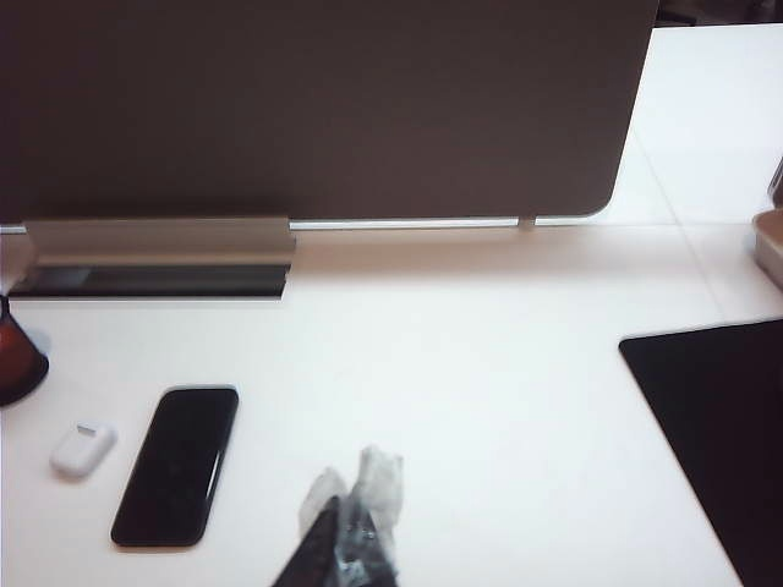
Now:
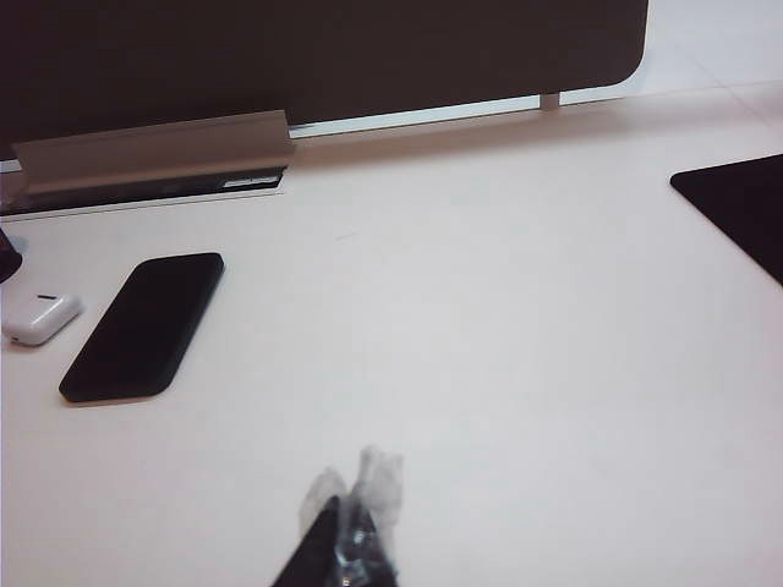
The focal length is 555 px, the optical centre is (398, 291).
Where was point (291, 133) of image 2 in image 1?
[291, 227]
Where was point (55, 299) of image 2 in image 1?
[94, 433]
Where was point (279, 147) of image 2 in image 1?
[282, 245]
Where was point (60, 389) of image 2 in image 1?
[111, 536]
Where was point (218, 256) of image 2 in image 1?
[233, 391]
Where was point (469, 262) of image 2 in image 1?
[449, 421]
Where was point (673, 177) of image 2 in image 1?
[621, 343]
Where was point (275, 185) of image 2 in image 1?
[280, 290]
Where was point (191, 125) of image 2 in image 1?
[200, 222]
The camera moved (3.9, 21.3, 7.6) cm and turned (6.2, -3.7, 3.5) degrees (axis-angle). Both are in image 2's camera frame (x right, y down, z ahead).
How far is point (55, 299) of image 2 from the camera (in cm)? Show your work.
Same point in image 1: (94, 433)
Lens distortion: small
Corrected for the turn = (94, 433) rotated by (-6.2, 3.7, -3.5) degrees = (140, 511)
Disparity in y = 511 - 299 = 212 px
Pixels from centre = 511 - 291 = 220 px
Depth = (focal length * move down - pixels from centre * move ahead) / disparity = (555 * 21.3 - 220 * 7.6) / 212 = (11821.5 - 1672) / 212 = 10149.5 / 212 = 47.9 cm
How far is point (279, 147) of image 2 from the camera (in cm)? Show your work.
Same point in image 1: (282, 245)
Lens distortion: small
Corrected for the turn = (282, 245) rotated by (-6.2, 3.7, -3.5) degrees = (318, 311)
Disparity in y = 311 - 147 = 164 px
Pixels from centre = 311 - 291 = 20 px
Depth = (focal length * move down - pixels from centre * move ahead) / disparity = (555 * 21.3 - 20 * 7.6) / 164 = (11821.5 - 152) / 164 = 11669.5 / 164 = 71.2 cm
